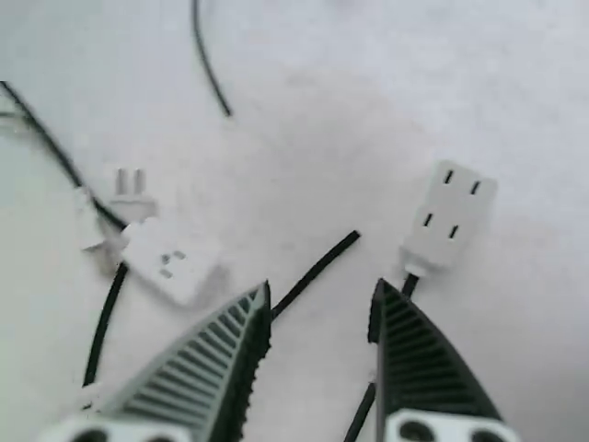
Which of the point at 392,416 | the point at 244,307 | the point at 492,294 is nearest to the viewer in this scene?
the point at 392,416

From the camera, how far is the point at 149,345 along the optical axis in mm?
210

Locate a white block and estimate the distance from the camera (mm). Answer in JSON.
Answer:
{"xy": [168, 261], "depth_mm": 199}

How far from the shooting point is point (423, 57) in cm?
19.5

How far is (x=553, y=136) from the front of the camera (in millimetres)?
185

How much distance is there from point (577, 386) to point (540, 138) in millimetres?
108

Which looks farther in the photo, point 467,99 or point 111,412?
point 467,99

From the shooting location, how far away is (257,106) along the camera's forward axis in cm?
20.6

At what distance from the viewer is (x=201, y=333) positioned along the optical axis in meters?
0.109

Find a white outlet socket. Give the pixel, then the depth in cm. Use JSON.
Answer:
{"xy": [448, 215], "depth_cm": 19.1}

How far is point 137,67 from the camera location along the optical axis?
0.716 feet

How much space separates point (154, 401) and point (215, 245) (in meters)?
0.122

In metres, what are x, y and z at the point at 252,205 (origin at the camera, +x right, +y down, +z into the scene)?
(-0.016, -0.005, 0.205)

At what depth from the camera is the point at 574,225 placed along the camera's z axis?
0.183 meters

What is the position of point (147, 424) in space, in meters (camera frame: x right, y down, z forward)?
(-0.026, 0.039, 0.080)

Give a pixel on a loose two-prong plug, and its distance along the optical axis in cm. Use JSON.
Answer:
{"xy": [128, 183], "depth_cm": 21.5}

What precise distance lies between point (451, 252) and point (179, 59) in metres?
0.163

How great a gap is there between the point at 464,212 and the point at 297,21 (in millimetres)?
120

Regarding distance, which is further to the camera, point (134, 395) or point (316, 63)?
point (316, 63)

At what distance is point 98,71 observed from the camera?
222 millimetres
